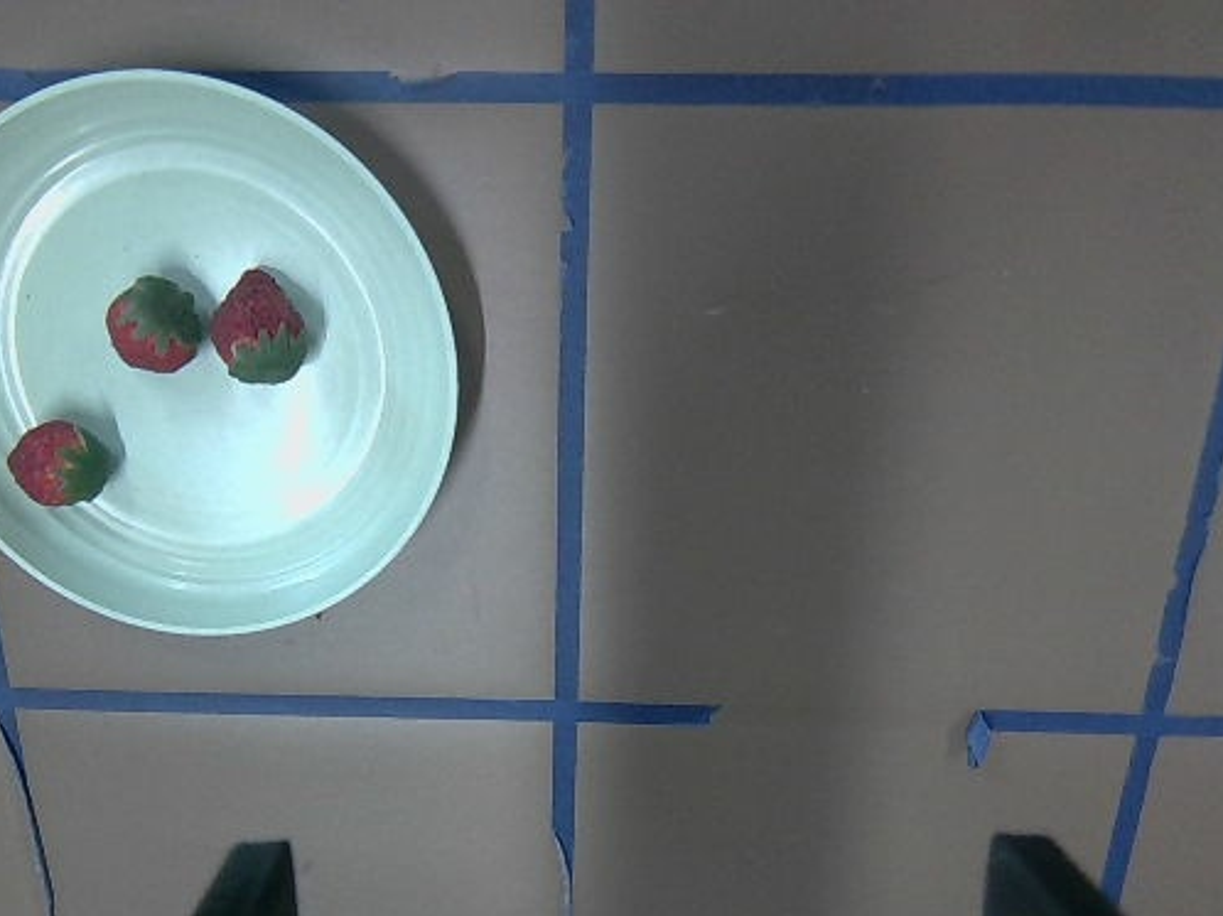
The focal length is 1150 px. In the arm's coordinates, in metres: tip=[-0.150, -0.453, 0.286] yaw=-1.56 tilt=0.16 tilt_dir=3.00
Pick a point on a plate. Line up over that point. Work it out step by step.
Plate: pixel (259, 502)
Spot straight below the gripper: (619, 417)
Gap right in the image: about -0.136 m
Gap up in the image: about -0.031 m
Image right, in the arm's axes = (cos(yaw), sin(yaw)) = (cos(-1.56), sin(-1.56)) = (0.011, -1.000)
Image up, in the arm's axes = (-sin(yaw), cos(yaw)) = (1.000, 0.011)
Move = gap right * image right + gap up * image up = -0.136 * (0.011, -1.000) + (-0.031) * (1.000, 0.011) = (-0.032, 0.136) m
New position = tip + move = (-0.150, -0.453) + (-0.032, 0.136) = (-0.182, -0.317) m
Length of the move = sqrt((-0.032)^2 + 0.136^2) = 0.140 m
Lined up to begin with (within 0.02 m)? 0.140 >= 0.02, so no
